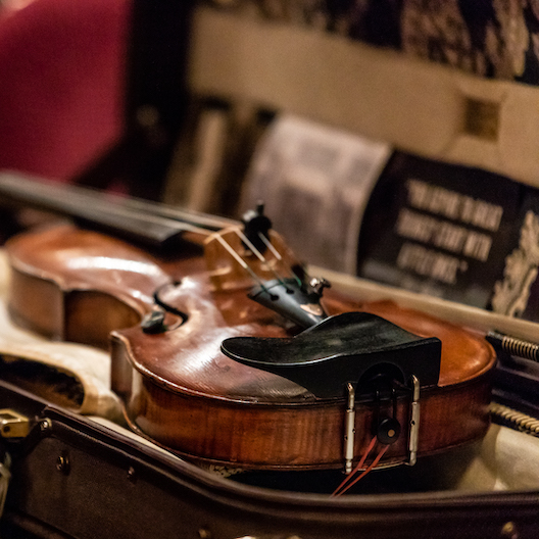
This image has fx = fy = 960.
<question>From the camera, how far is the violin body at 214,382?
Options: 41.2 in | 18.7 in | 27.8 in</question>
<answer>18.7 in</answer>
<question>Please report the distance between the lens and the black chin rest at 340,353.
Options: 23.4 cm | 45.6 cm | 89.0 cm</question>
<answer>45.6 cm</answer>
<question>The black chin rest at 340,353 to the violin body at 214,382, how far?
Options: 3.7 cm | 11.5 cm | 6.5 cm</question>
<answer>6.5 cm</answer>
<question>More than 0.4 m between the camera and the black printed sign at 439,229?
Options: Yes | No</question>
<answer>Yes</answer>
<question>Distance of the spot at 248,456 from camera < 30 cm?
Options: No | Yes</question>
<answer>No</answer>
